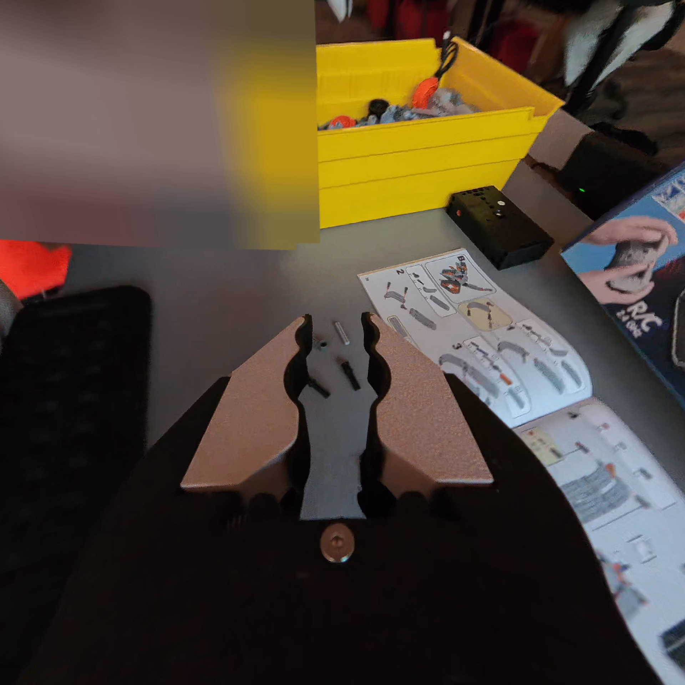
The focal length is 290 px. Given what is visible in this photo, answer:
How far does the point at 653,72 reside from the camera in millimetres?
2727

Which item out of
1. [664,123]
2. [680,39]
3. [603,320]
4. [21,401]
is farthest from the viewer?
[680,39]

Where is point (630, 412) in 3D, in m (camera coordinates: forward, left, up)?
(0.218, -0.218, -0.053)

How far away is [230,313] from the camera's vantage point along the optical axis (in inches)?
10.32

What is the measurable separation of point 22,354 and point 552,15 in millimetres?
5225

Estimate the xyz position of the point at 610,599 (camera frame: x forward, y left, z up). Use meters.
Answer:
(0.047, -0.044, -0.042)

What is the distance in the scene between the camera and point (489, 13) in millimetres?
2074

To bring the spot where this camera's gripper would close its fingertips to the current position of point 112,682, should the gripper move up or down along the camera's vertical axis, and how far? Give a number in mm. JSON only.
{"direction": "down", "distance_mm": 57}

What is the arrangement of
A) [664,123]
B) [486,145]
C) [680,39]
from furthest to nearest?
[680,39] > [664,123] > [486,145]

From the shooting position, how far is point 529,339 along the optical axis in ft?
0.770

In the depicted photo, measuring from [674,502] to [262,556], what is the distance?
27.2 centimetres

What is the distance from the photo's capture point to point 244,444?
0.072 m

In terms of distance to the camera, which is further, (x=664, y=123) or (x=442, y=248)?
(x=664, y=123)

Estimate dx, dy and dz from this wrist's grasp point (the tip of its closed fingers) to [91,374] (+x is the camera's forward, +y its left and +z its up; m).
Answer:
(0.051, 0.176, -0.036)

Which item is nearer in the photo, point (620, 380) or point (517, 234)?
point (620, 380)

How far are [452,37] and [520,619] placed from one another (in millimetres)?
563

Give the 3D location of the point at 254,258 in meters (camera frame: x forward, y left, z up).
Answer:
(0.300, 0.092, 0.088)

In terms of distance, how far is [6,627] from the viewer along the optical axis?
0.134 m

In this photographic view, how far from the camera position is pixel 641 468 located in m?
0.193

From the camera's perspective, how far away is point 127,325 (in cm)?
23.1

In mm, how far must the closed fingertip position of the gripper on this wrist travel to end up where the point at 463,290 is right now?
178

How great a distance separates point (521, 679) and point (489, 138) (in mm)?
371

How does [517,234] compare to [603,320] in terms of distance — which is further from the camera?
[517,234]

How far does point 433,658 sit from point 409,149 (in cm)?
32.6

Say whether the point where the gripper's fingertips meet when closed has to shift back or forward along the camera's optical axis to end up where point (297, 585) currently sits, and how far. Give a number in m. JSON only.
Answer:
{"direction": "back", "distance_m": 0.108}

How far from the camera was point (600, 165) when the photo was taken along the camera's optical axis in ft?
1.108
